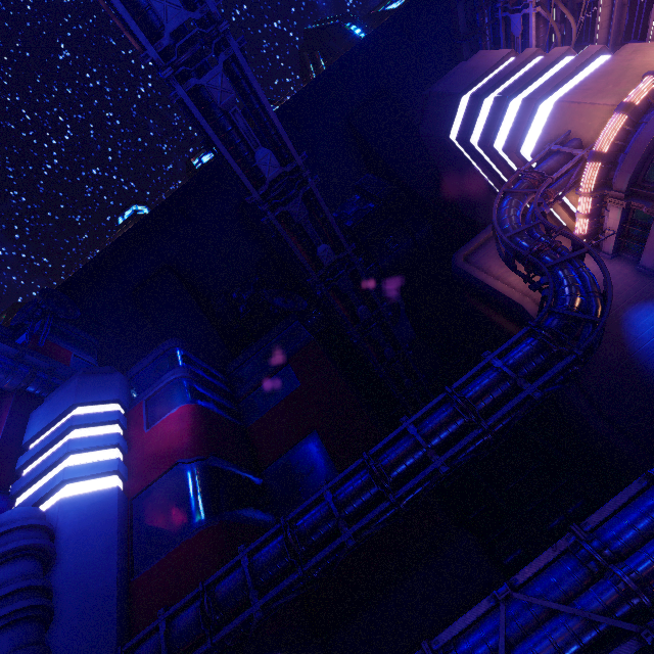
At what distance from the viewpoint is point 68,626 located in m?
17.4

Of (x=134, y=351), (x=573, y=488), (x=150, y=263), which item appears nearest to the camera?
(x=573, y=488)

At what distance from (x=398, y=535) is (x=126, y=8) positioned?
28.1m

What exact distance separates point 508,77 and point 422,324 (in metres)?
33.0

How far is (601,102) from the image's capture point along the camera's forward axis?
19.8 m

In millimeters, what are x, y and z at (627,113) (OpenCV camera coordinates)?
(16206, -11474, 17609)

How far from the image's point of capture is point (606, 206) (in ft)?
68.8

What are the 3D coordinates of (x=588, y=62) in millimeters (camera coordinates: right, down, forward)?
(18264, -18479, 22875)

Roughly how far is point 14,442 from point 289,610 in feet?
90.9

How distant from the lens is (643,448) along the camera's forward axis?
16641 millimetres

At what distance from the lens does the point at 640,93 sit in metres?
17.4

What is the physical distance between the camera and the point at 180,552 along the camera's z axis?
19562 mm

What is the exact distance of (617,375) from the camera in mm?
18828

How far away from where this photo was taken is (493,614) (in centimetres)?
929

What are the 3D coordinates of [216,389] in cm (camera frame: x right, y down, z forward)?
(-1116, 632, 3291)

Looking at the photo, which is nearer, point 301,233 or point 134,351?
point 301,233

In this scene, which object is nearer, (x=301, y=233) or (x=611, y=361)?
(x=301, y=233)

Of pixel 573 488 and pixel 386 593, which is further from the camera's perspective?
pixel 573 488

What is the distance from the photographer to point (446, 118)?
29516 mm

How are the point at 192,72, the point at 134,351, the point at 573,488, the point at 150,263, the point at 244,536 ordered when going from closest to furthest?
the point at 192,72 → the point at 244,536 → the point at 573,488 → the point at 150,263 → the point at 134,351

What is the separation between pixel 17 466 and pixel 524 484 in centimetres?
4282

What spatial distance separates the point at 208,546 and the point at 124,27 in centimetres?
2377

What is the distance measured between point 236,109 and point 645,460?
23.9 metres
